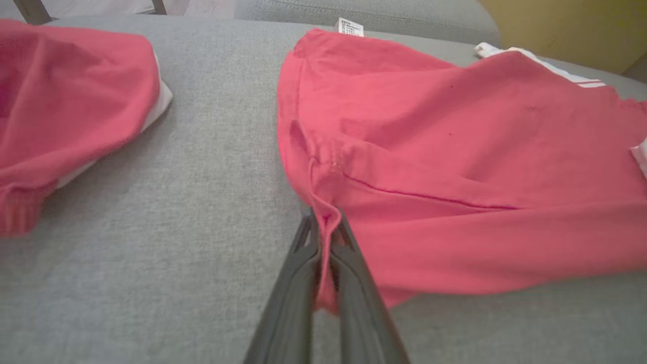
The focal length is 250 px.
Estimate the distance from the camera to the spot at (416, 262). Reply in plain English.

The depth at the spot at (416, 262) is 123 millimeters.

Tell me how far it is between the spot at (549, 140) and the spot at (362, 155). Reply in plain English.

Between the spot at (549, 140) and the spot at (362, 155), the distance is 166 millimeters.

Which of the two, the spot at (549, 140) or the spot at (362, 155), is further from the camera? Reply in plain English.

From the camera's viewpoint, the farther of the spot at (549, 140) and the spot at (362, 155) is the spot at (549, 140).

Could you figure out which of the spot at (409, 336) and the spot at (113, 123) is farther away? Reply in plain English.

Between the spot at (409, 336) and the spot at (113, 123), the more distant from the lens is the spot at (113, 123).

Less than 300 millimeters from the camera: is that where the spot at (370, 199) is? (yes/no)

yes

Using depth, how far is the spot at (409, 336) from the spot at (370, 199)? Reply in plain English.

Measured point to point, the spot at (409, 336) and the spot at (370, 199) are 69 millimeters apart.

From the camera, how far is the spot at (356, 283)? Reply in plain English.

In camera coordinates, the spot at (356, 283) has a depth of 70 millimeters.

What is the direct line distance between the spot at (356, 283) and the spot at (416, 262)? Reply in plain English.

The segment joining the spot at (356, 283) and the spot at (416, 262) has a length of 66 millimeters.

